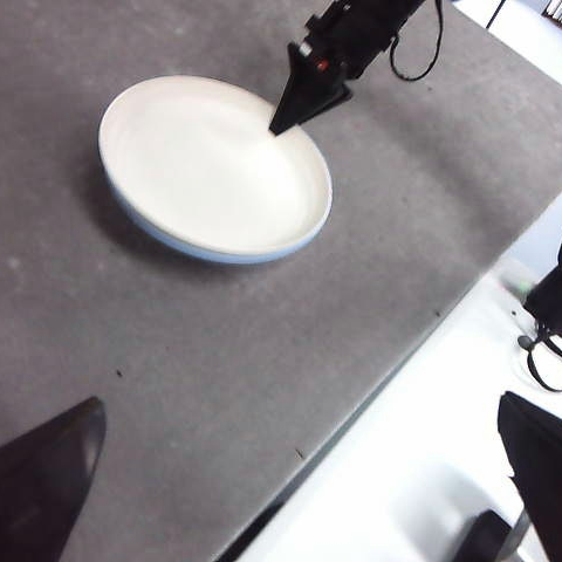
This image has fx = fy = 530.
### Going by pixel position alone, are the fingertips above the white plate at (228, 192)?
No.

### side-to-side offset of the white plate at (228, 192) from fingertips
Left: 7.7 centimeters.

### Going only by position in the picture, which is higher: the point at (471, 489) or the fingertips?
The fingertips.

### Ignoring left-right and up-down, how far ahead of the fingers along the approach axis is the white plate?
Approx. 43.2 centimeters.

